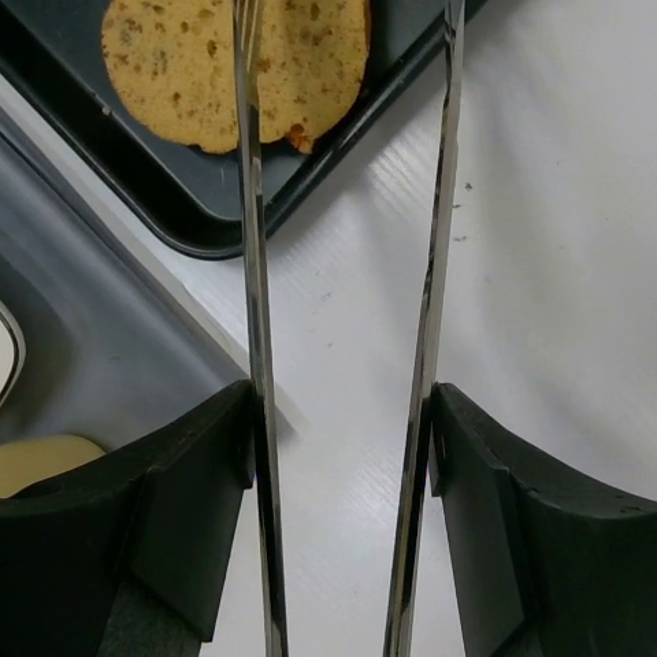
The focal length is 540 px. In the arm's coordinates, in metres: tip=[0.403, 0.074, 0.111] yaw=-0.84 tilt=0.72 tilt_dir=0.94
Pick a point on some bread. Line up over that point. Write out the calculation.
Bread: at (182, 77)
Spot straight below the gripper: (390, 332)
Error right in the image ≈ -0.082 m
Error up in the image ≈ 0.105 m
Image right, in the arm's axes = (cos(yaw), sin(yaw)) = (cos(-0.84), sin(-0.84)) = (0.667, -0.745)
Image up, in the arm's axes = (-sin(yaw), cos(yaw)) = (0.745, 0.667)
Move = error right · image right + error up · image up = -0.082 · (0.667, -0.745) + 0.105 · (0.745, 0.667) = (0.024, 0.131) m
Target = tip + move = (0.403, 0.074) + (0.024, 0.131) = (0.427, 0.205) m
Length of the move = √(0.024² + 0.131²) = 0.133 m
Lined up already (within 0.02 m)? 0.133 ≥ 0.02, so no
